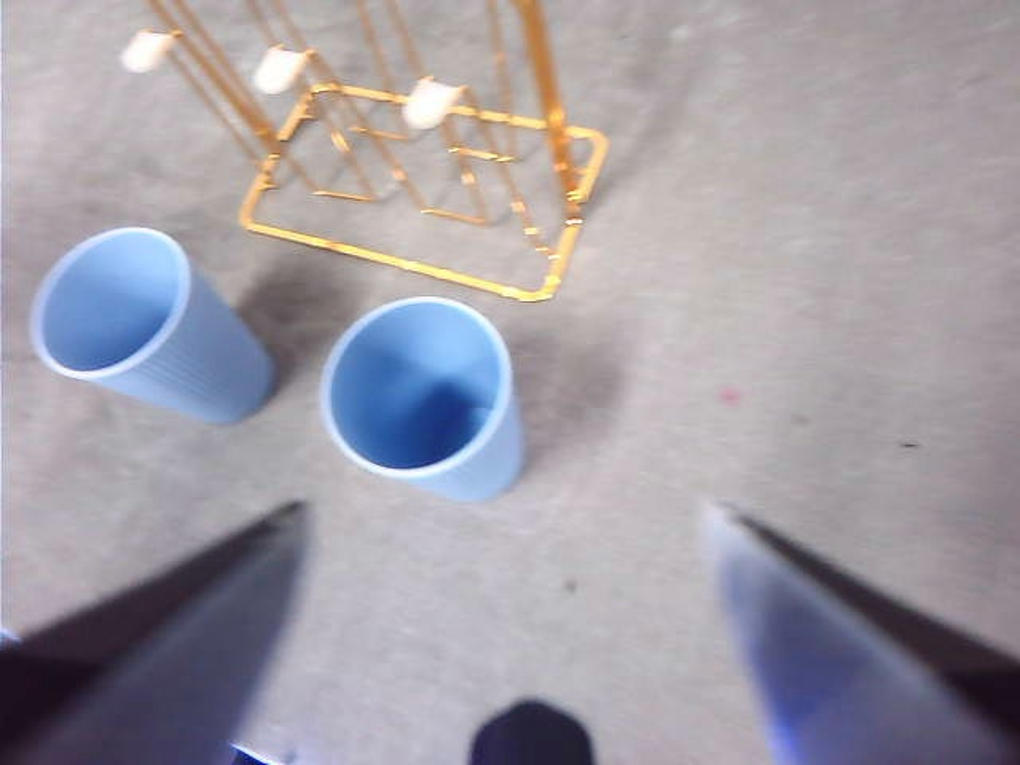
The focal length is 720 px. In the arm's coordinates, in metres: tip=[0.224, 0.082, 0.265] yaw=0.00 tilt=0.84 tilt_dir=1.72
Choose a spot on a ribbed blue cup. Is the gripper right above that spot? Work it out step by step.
Ribbed blue cup: pixel (129, 319)
Where the gripper would land: (604, 671)
Gap right in the image ≈ -0.256 m
Gap up in the image ≈ 0.182 m
Image right, in the arm's axes = (cos(yaw), sin(yaw)) = (cos(0.00), sin(0.00)) = (1.000, 0.000)
Image up, in the arm's axes = (-sin(yaw), cos(yaw)) = (0.000, 1.000)
Move = gap right × image right + gap up × image up = -0.256 × (1.000, 0.000) + 0.182 × (0.000, 1.000) = (-0.256, 0.182) m
Goal = tip + move = (0.224, 0.082) + (-0.256, 0.182) = (-0.032, 0.264) m
Length of the move = √((-0.256)² + 0.182²) = 0.314 m
Lined up (within 0.02 m)? 0.314 ≥ 0.02, so no
